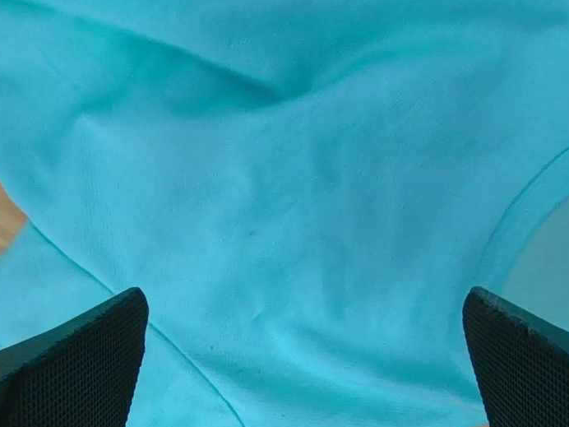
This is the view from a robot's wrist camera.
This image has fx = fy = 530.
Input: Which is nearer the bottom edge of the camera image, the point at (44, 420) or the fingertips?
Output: the point at (44, 420)
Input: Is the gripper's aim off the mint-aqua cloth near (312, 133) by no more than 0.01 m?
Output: no
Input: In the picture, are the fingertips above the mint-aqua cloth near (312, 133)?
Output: no
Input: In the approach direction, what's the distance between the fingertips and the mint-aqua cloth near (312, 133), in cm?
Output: 9.8 cm
